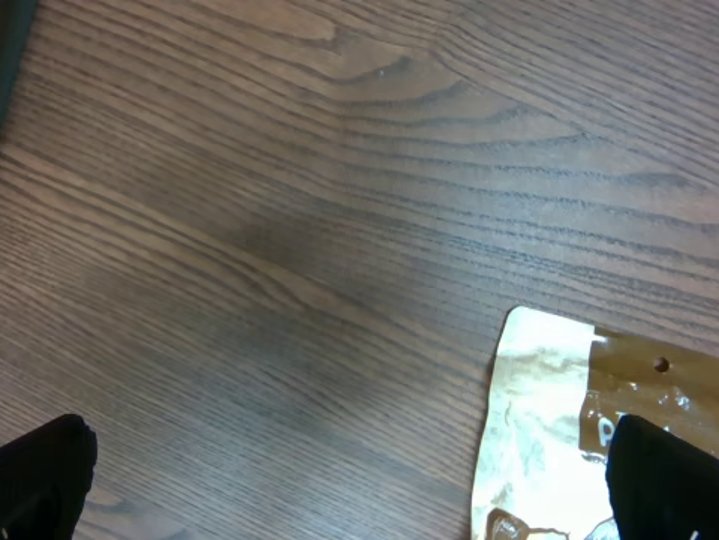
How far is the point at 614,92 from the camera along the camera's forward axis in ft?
0.788

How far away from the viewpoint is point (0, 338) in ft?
0.880

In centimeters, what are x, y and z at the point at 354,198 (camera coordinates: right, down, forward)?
(-0.3, -3.7, 25.1)

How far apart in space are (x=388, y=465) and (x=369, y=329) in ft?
0.248

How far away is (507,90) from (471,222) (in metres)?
0.067

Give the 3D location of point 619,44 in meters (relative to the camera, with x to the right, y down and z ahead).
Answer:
(0.126, -0.109, 0.238)

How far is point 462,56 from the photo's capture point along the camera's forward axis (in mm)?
242

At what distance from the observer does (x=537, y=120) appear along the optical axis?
0.798 ft

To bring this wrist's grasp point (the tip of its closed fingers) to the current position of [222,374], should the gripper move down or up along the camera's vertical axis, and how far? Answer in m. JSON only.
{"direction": "down", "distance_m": 0.023}

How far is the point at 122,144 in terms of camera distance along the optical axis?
255 mm

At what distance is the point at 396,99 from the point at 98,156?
6.35 inches

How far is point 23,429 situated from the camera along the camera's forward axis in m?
0.273

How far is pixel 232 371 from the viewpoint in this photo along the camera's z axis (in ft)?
0.862

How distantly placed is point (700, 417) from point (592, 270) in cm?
8.9

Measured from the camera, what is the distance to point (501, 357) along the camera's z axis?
252 millimetres

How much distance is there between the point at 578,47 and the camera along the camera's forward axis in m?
0.239

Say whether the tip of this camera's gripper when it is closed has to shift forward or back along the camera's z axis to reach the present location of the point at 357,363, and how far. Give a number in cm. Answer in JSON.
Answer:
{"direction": "forward", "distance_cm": 16.4}

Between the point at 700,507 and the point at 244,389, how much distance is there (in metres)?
0.227

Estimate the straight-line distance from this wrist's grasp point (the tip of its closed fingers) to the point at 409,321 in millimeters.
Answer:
163

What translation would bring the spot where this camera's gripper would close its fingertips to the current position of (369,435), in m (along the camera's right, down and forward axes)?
(0.009, 0.055, 0.167)

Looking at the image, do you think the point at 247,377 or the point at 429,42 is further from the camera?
the point at 247,377

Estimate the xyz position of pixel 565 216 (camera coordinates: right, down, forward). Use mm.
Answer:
(103, -27, 247)

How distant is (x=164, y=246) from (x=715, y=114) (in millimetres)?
285
